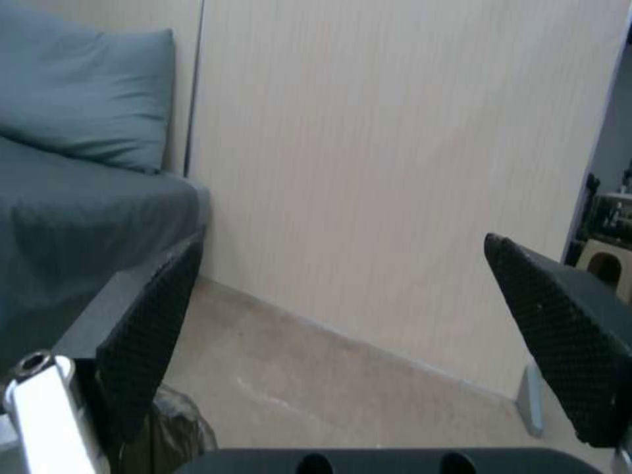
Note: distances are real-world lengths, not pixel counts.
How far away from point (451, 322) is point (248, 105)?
0.957 meters

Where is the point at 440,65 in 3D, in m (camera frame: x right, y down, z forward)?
(0.394, -0.412, 1.023)

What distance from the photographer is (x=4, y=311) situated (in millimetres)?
588

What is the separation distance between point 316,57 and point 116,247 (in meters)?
0.777

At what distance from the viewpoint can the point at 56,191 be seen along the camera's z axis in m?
0.719

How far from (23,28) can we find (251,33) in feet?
2.543

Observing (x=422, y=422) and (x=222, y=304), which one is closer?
(x=422, y=422)

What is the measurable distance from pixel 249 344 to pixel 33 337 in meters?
0.535

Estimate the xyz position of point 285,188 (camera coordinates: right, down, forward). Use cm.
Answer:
(-12.4, -13.8, 122.8)

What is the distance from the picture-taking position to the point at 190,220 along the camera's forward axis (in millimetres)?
1168

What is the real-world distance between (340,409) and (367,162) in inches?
24.42

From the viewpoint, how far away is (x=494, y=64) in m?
0.981

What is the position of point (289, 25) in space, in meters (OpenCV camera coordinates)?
(-0.099, -0.564, 1.135)

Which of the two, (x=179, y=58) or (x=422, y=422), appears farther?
(x=179, y=58)

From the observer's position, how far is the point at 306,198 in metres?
1.211

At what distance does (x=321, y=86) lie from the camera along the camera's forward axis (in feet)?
3.730

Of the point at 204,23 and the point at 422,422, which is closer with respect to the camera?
the point at 422,422

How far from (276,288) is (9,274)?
820mm

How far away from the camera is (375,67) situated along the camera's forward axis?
1078 mm

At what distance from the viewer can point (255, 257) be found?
1300 millimetres

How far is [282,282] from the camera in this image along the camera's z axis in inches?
50.56
